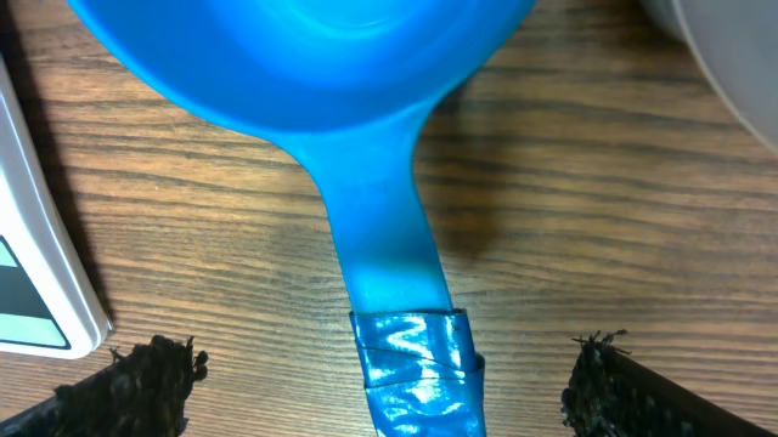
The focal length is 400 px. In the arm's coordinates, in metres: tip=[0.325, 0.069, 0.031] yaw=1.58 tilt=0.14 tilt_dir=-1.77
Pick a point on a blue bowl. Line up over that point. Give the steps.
Blue bowl: at (331, 50)
Going straight down, the gripper lands at: (384, 361)
Offset right in the image ≈ -0.018 m
Offset up in the image ≈ 0.069 m
Image right, in the arm's axes = (cos(yaw), sin(yaw)) = (cos(1.58), sin(1.58)) = (-0.009, 1.000)
Image up, in the arm's axes = (-sin(yaw), cos(yaw)) = (-1.000, -0.009)
Move = offset right * image right + offset up * image up = -0.018 * (-0.009, 1.000) + 0.069 * (-1.000, -0.009) = (-0.069, -0.019) m
Goal = tip + move = (0.325, 0.069) + (-0.069, -0.019) = (0.256, 0.050) m
Distance to move = sqrt((-0.069)^2 + (-0.019)^2) = 0.072 m
Lined up to begin with (within 0.02 m)? 0.072 >= 0.02, so no
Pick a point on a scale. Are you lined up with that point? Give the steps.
Scale: at (55, 323)
Going straight down, the gripper lands at: (384, 361)
Offset right in the image ≈ -0.124 m
Offset up in the image ≈ -0.022 m (as if seen from straight overhead; perspective puts the point's pixel above the landing spot)
Image right, in the arm's axes = (cos(yaw), sin(yaw)) = (cos(1.58), sin(1.58)) = (-0.009, 1.000)
Image up, in the arm's axes = (-sin(yaw), cos(yaw)) = (-1.000, -0.009)
Move = offset right * image right + offset up * image up = -0.124 * (-0.009, 1.000) + (-0.022) * (-1.000, -0.009) = (0.023, -0.124) m
Goal = tip + move = (0.325, 0.069) + (0.023, -0.124) = (0.348, -0.055) m
Distance to move = sqrt(0.023^2 + (-0.124)^2) = 0.126 m
Lined up (within 0.02 m)? 0.126 >= 0.02, so no
